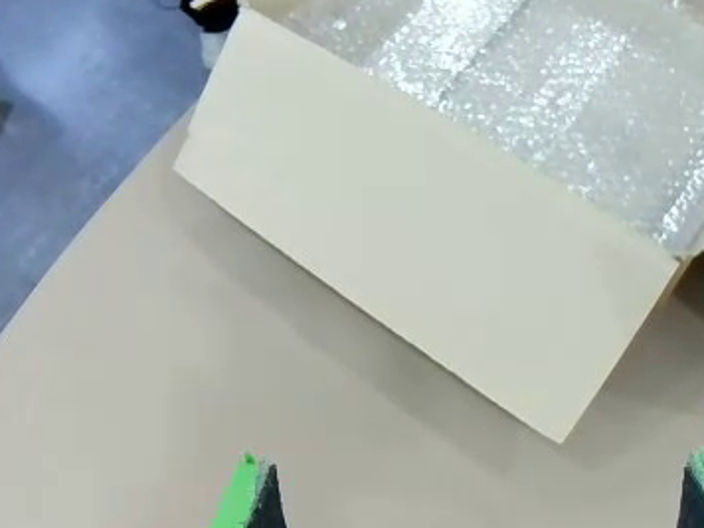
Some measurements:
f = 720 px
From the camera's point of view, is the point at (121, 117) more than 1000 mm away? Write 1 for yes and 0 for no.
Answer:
1
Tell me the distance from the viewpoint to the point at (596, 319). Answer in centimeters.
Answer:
Approx. 38.0 cm
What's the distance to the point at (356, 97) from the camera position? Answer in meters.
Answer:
Approx. 0.443 m
